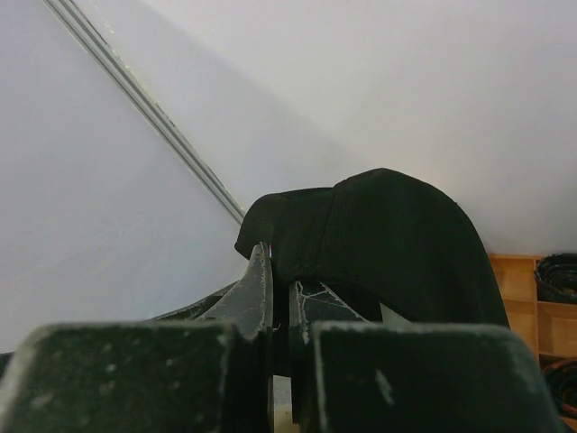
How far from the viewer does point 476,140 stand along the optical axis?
19.40 inches

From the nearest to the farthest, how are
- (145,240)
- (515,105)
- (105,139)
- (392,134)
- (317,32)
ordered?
(515,105)
(317,32)
(392,134)
(105,139)
(145,240)

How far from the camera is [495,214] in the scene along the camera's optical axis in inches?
22.85

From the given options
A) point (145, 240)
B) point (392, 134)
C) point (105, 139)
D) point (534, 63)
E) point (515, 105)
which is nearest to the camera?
point (534, 63)

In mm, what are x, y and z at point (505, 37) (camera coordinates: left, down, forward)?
(-238, -198, 382)

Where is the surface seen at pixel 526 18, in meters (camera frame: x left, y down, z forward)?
(-0.246, -0.206, 0.361)

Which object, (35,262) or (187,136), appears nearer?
(35,262)

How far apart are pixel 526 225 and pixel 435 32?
0.354m

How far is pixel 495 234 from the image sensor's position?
61.8cm

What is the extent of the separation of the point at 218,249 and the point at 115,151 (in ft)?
1.262

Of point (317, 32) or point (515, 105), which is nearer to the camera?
point (515, 105)

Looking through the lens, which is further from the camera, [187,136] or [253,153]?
[187,136]

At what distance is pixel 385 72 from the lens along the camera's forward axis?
1.561 ft

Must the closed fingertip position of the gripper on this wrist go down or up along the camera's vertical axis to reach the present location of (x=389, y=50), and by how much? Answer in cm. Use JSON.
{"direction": "up", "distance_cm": 23.2}

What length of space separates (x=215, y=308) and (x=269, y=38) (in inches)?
20.56

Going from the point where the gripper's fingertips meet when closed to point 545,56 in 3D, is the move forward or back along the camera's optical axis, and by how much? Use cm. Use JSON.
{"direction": "forward", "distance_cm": 23.0}

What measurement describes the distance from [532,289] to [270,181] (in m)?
0.564

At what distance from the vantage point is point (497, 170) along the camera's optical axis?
513 millimetres

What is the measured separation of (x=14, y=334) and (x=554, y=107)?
3.052 feet

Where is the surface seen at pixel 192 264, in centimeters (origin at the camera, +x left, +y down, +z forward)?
(25.9, 12.7, 95.1)

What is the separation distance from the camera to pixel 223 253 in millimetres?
1033

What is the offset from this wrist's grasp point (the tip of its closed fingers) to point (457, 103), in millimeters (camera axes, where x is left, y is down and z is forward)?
(-226, -168, 314)

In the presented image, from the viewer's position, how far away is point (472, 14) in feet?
1.244

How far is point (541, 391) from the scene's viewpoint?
0.100 feet

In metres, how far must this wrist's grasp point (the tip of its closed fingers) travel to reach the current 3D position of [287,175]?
0.646

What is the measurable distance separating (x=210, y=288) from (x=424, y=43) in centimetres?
81.2

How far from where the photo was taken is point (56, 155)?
2.253 ft
